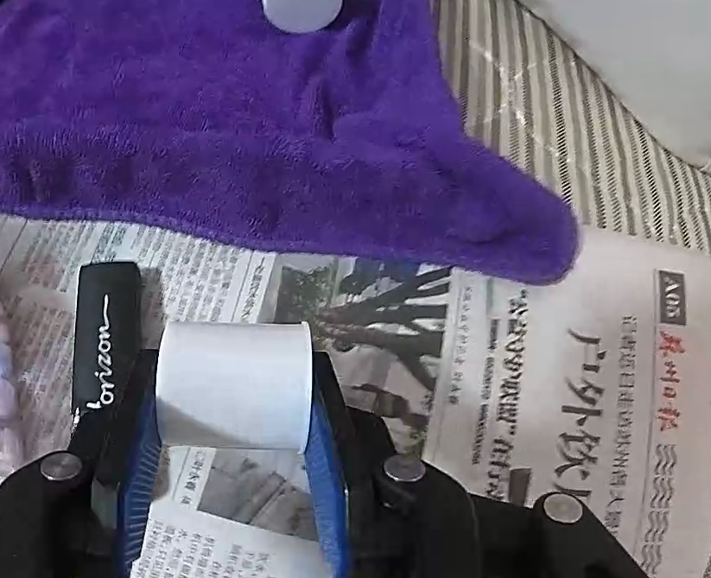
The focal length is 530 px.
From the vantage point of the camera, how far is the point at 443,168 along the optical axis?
0.155 metres

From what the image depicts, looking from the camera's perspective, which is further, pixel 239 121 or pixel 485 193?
pixel 239 121

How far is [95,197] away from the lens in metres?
0.167

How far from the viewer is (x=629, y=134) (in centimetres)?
22.7

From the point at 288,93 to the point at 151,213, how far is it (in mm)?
76

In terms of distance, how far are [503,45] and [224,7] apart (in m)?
0.143

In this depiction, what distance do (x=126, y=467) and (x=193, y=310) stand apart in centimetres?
9.8

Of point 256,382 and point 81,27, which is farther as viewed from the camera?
point 81,27

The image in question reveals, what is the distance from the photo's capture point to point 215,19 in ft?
0.741

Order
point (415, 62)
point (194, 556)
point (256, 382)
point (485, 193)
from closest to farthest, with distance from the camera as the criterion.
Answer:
point (256, 382) < point (194, 556) < point (485, 193) < point (415, 62)

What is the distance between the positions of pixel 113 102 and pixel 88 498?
18.0cm

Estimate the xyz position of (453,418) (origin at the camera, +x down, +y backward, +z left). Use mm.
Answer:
(40, -160, -32)

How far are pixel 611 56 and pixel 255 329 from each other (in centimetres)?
21.6

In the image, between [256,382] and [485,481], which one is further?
[485,481]

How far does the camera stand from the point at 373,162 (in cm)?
15.3

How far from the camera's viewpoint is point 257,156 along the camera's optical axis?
15.2cm

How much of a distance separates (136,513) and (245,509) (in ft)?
0.240

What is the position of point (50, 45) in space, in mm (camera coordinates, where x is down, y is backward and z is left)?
(-121, -211, 148)

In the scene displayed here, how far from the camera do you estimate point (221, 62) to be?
21.1 cm

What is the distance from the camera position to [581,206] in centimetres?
20.3

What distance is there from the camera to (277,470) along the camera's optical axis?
149 millimetres

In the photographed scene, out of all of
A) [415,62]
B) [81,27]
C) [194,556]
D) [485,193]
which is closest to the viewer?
[194,556]

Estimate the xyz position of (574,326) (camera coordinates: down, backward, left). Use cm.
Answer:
(1.4, -17.4, -7.7)
